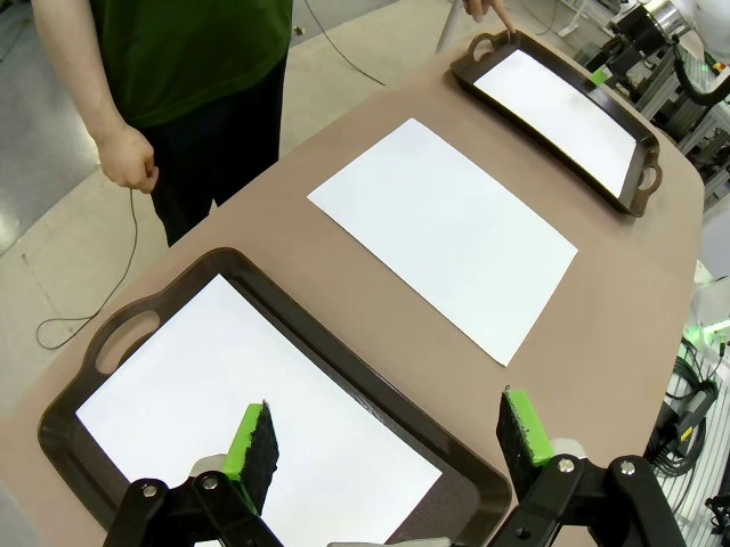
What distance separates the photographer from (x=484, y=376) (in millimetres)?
420

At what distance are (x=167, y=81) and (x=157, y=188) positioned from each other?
27.3 centimetres

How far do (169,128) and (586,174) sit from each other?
642mm

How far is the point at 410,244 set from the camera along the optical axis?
468mm

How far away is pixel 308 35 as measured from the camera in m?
1.947

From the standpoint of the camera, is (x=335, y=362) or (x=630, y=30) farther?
(x=630, y=30)

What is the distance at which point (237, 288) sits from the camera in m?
0.399

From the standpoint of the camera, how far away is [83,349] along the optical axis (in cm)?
34.7

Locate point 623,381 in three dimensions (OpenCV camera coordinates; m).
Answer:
(0.334, 0.133, 0.450)

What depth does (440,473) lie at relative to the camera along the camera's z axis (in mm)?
364

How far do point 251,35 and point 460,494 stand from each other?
62.6 cm

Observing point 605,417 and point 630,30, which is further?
point 630,30

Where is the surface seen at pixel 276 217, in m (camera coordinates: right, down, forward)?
(-0.099, -0.069, 0.452)

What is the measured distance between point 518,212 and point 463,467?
1.090 feet

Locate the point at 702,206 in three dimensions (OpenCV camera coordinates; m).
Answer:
(0.717, -0.153, 0.659)

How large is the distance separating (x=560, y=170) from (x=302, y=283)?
434 mm

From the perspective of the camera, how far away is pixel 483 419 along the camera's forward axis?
15.73 inches

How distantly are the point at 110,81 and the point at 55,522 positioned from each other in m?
0.535

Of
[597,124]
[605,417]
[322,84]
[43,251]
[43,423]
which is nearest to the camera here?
[43,423]

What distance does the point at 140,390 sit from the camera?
34.1 centimetres

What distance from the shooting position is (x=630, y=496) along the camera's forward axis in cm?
7.2

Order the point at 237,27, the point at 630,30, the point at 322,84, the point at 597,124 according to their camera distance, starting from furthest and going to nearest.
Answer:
the point at 322,84 → the point at 597,124 → the point at 630,30 → the point at 237,27
